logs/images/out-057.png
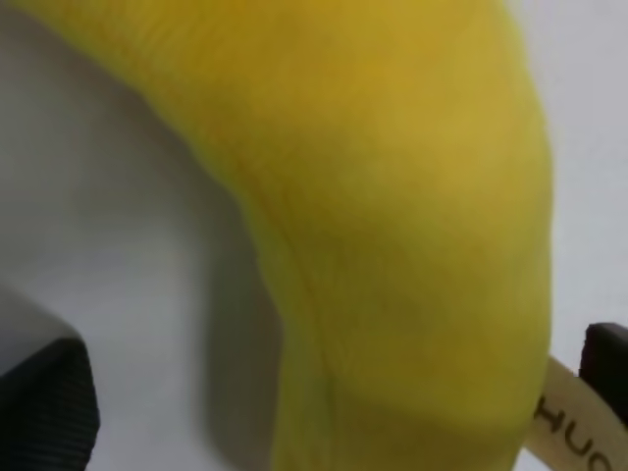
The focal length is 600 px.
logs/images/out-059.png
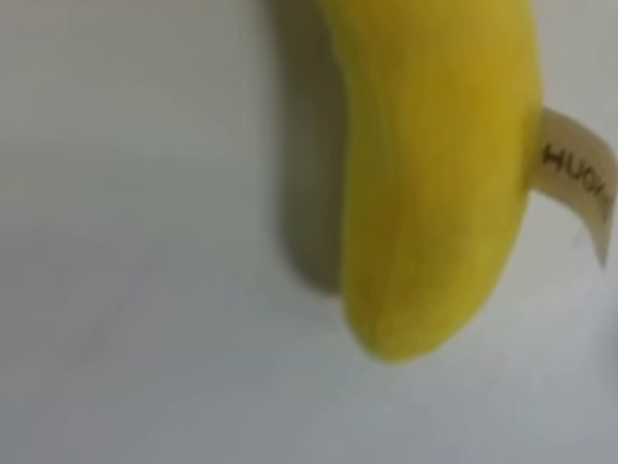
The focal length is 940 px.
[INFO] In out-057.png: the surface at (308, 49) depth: 4 in
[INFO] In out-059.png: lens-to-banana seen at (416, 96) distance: 8 in
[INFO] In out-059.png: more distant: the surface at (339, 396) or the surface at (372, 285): The surface at (339, 396)
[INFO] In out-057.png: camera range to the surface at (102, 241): 4 in
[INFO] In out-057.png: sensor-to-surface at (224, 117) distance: 4 in
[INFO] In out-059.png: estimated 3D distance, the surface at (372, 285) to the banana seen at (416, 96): 2 in
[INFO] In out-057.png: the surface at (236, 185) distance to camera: 4 in
